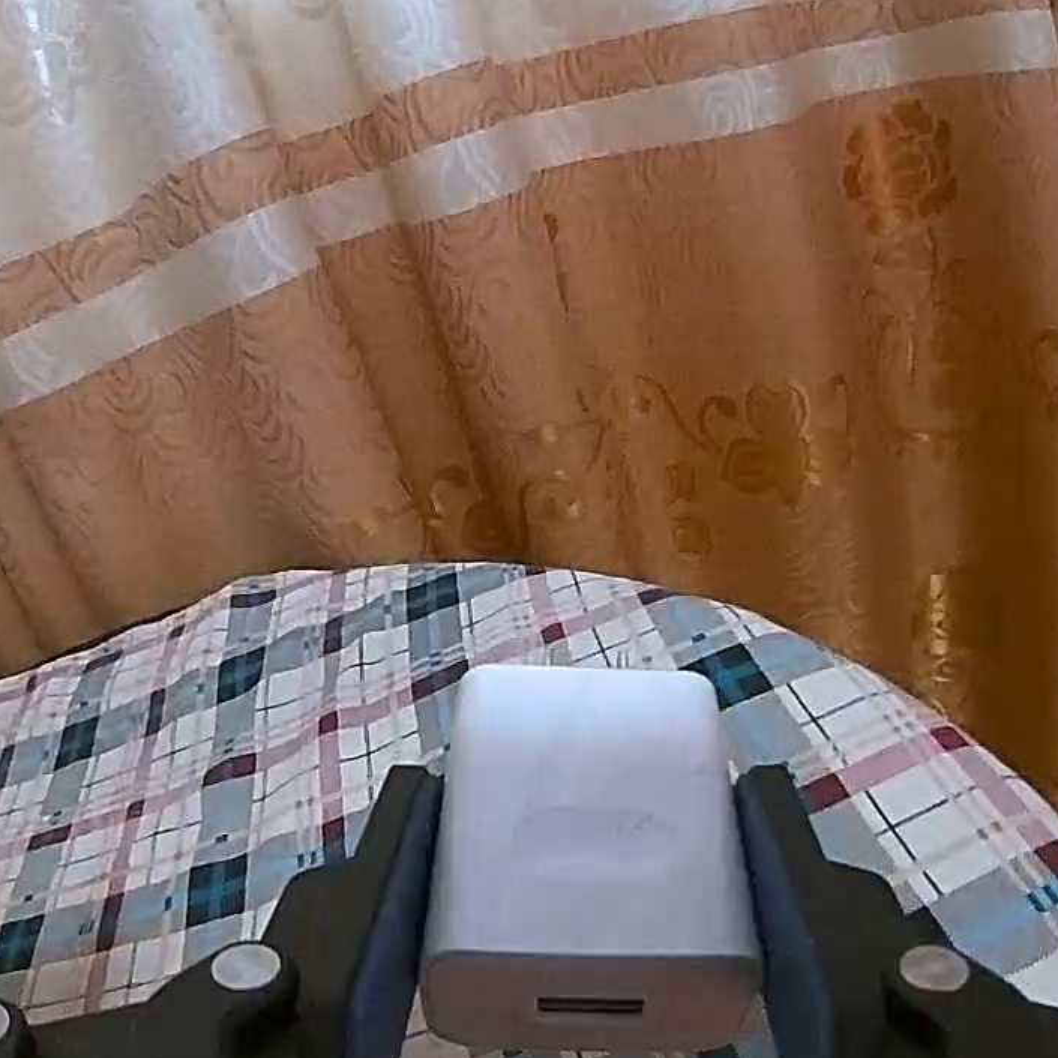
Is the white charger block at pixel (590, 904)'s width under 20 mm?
Nope
